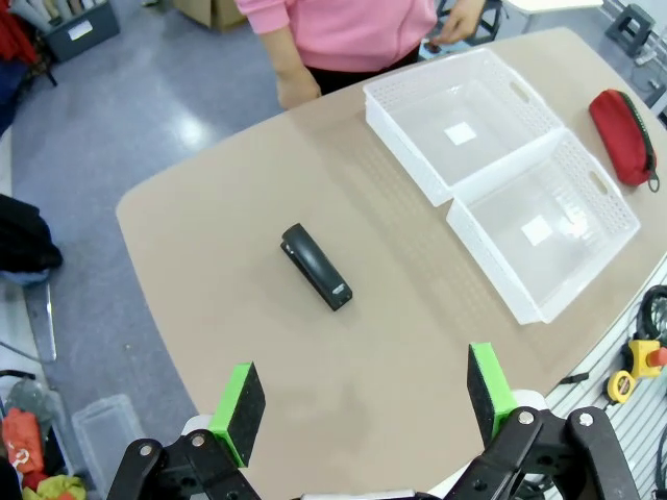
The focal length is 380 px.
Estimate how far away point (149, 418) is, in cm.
120.0
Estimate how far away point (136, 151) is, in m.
1.64
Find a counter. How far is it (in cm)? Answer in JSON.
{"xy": [396, 344], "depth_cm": 47.9}
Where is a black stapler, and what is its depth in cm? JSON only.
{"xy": [316, 268], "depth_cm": 46.0}
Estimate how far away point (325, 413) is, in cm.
44.5
